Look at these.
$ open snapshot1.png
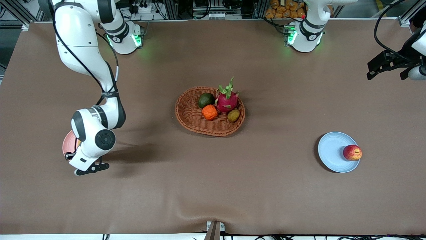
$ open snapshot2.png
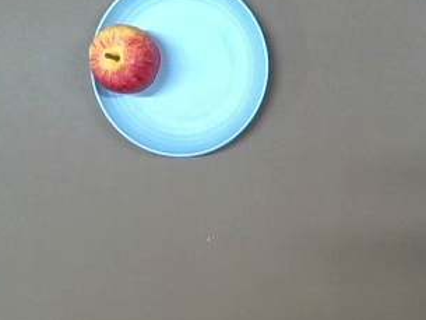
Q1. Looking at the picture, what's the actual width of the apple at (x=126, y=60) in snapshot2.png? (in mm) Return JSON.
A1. {"value_mm": 73}

